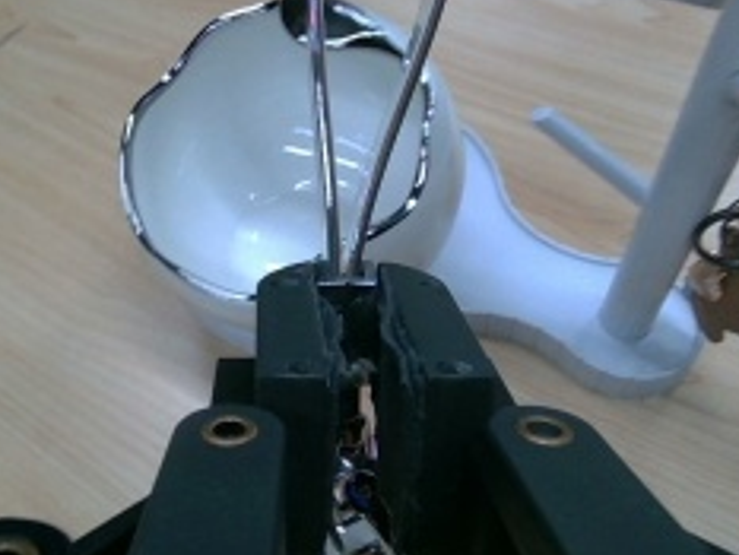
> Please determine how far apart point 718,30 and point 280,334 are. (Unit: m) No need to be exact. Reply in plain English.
Point 718,30 and point 280,334 sit about 0.16 meters from each other.
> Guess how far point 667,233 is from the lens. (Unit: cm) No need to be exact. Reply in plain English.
The camera sees point 667,233 at a depth of 24 centimeters.
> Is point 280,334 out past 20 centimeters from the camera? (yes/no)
no
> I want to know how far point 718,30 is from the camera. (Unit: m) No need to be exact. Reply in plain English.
Along the camera's viewing axis, point 718,30 is 0.19 meters out.
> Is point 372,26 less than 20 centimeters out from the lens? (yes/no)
no
